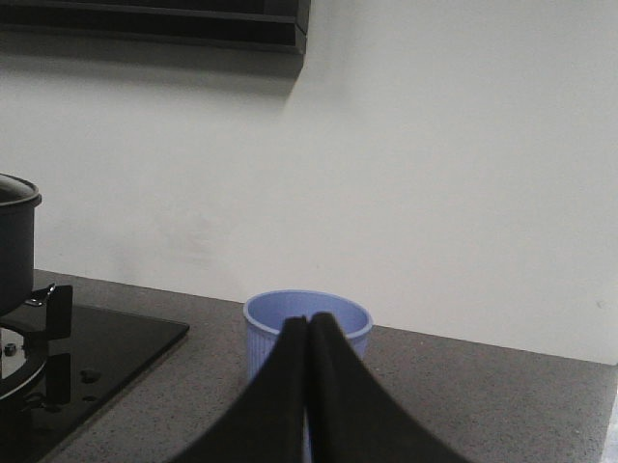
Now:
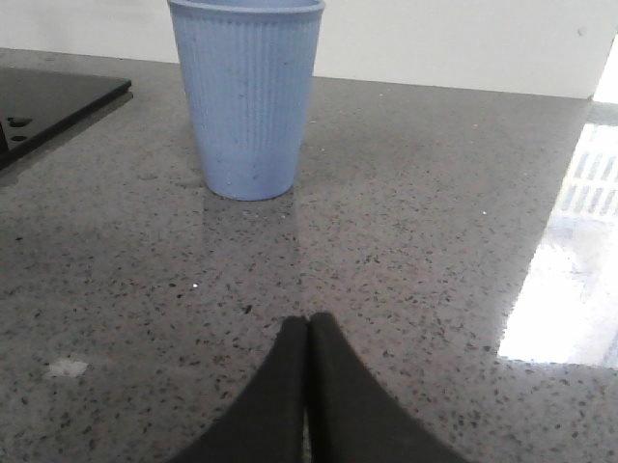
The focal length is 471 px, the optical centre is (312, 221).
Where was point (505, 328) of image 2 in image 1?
out of view
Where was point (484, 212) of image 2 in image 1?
out of view
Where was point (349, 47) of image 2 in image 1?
[384, 300]
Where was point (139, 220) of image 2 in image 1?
out of view
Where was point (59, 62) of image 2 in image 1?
[128, 296]
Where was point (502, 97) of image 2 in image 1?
[532, 360]
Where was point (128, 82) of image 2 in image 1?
[186, 327]
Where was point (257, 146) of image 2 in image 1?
hidden
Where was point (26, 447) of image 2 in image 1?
out of view
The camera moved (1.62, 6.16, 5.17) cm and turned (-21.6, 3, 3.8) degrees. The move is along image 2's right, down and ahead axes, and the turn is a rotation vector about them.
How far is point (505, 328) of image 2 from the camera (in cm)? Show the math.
In image 1: out of view, so can't triangulate
Estimated depth ≈ 20.3 cm
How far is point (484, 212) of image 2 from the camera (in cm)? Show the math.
In image 1: out of view, so can't triangulate
Estimated depth ≈ 28.9 cm
